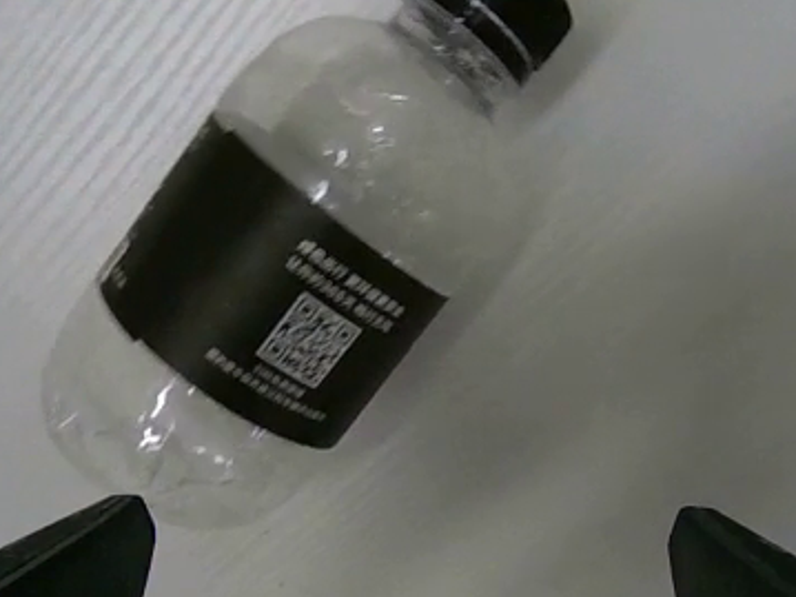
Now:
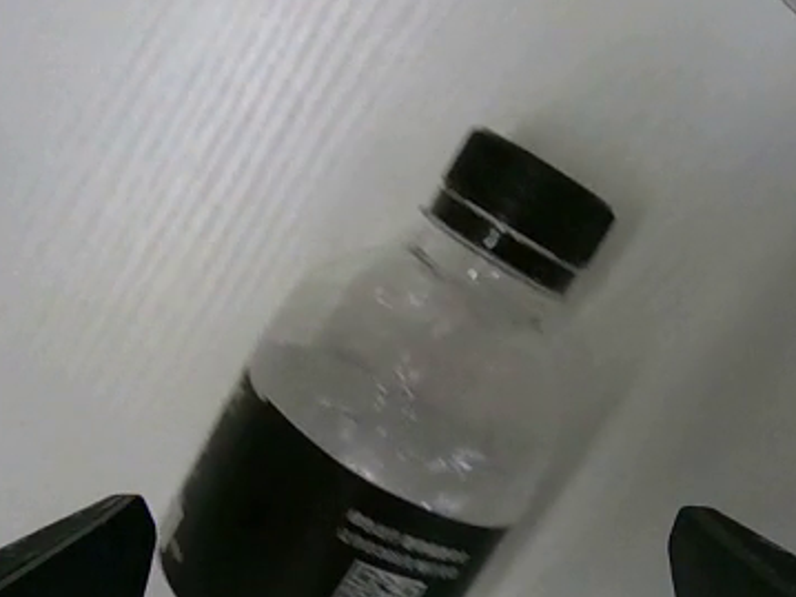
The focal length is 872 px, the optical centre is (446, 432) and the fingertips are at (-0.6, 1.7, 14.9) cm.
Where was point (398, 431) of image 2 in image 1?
[358, 174]
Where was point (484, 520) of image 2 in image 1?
[426, 281]
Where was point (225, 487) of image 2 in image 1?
[178, 209]
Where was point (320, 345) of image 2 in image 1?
[290, 86]
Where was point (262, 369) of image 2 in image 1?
[228, 108]
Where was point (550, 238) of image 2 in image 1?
[519, 22]
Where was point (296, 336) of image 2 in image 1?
[266, 78]
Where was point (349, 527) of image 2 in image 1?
[300, 257]
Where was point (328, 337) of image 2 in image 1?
[299, 80]
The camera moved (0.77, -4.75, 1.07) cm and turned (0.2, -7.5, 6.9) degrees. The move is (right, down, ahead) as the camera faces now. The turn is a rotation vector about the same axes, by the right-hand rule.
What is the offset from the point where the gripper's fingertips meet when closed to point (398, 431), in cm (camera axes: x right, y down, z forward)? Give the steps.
Match in image 1: (358, 174)
Lens distortion: small
Corrected for the turn = (358, 174) rotated by (-0.2, 7.5, -6.9) degrees = (442, 185)
Disparity in y = 185 - 431 = -246 px
Pixels from centre = 185 - 432 = -247 px
Depth = (focal length * move down - pixels from centre * move ahead) / disparity = (872 * (-4.75) - (-247) * 1.07) / (-246) = (-4142 - (-264.29)) / (-246) = -3877.71 / (-246) = 15.8 cm
Right of the camera = (x - centre x) * depth / focal length = (398 - 446) * 15.8 / 872 = -0.9 cm
Down from the camera = (y - centre y) * depth / focal length = (431 - 432) * 15.8 / 872 = 0.0 cm
Offset = (right, down, depth) - fingertips = (-0.9, 0.0, 15.8) - (-0.6, 1.7, 14.9) = (-0.3, -1.7, 0.9) cm
Is that point where the fingertips would close? no
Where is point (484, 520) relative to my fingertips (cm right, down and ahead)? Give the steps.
Match in image 1: (426, 281)
Lens distortion: small
Corrected for the turn = (426, 281) rotated by (-0.2, 7.5, -6.9) degrees = (522, 280)
Disparity in y = 280 - 520 = -240 px
Pixels from centre = 280 - 432 = -152 px
Depth = (focal length * move down - pixels from centre * move ahead) / disparity = (872 * (-4.75) - (-152) * 1.07) / (-240) = (-4142 - (-162.64)) / (-240) = -3979.36 / (-240) = 16.6 cm
Right of the camera = (x - centre x) * depth / focal length = (484 - 446) * 16.6 / 872 = 0.7 cm
Down from the camera = (y - centre y) * depth / focal length = (520 - 432) * 16.6 / 872 = 1.7 cm
Offset = (right, down, depth) - fingertips = (0.7, 1.7, 16.6) - (-0.6, 1.7, 14.9) = (1.3, 0.0, 1.7) cm
Is that point where the fingertips would close? maybe
